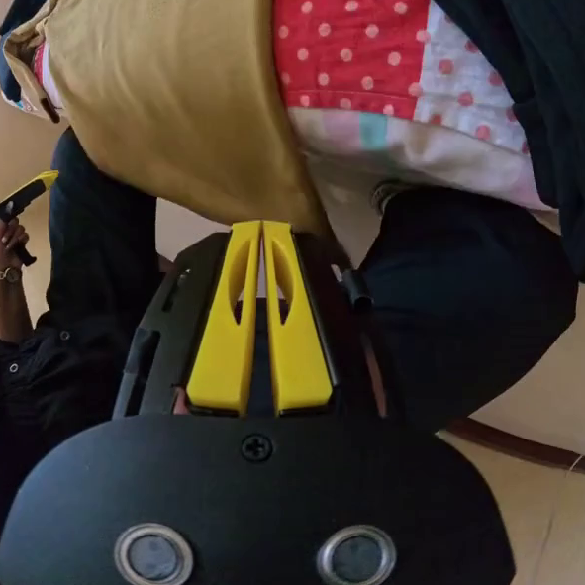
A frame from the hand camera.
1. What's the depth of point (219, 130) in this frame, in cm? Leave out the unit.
21.7
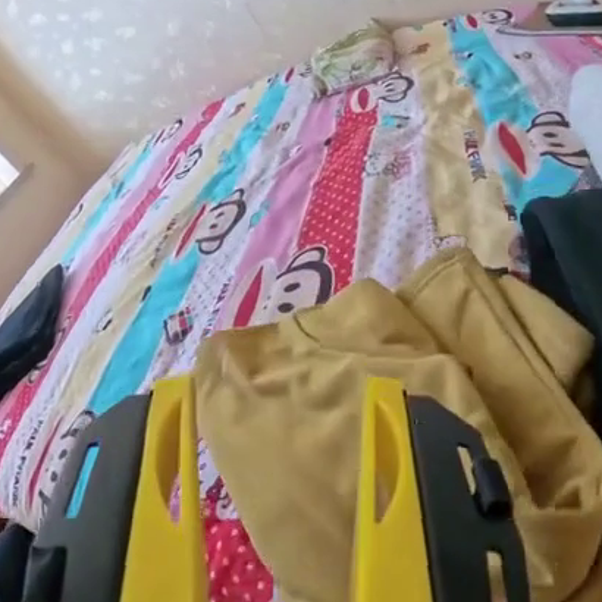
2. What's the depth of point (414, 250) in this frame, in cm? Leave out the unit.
56.2
